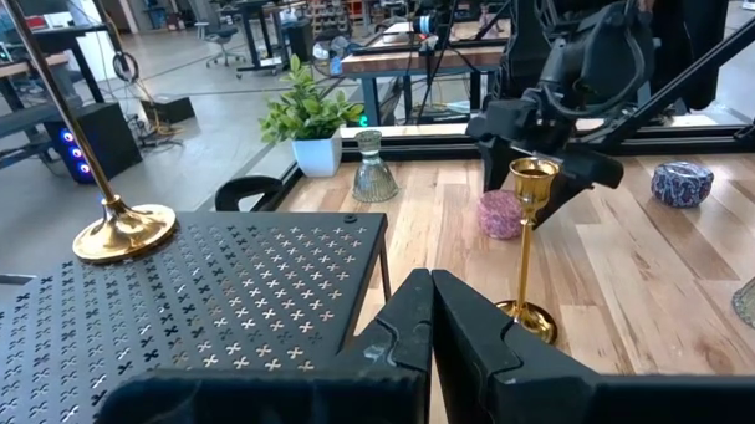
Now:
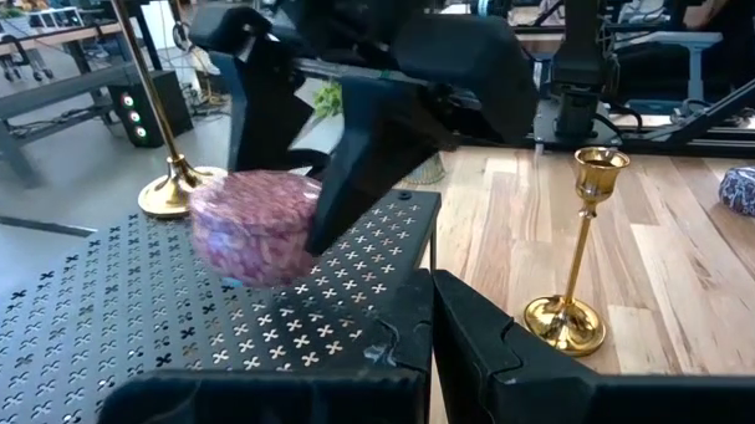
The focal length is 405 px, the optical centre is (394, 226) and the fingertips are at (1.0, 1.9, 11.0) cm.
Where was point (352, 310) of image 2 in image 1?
[300, 341]
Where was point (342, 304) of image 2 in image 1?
[290, 335]
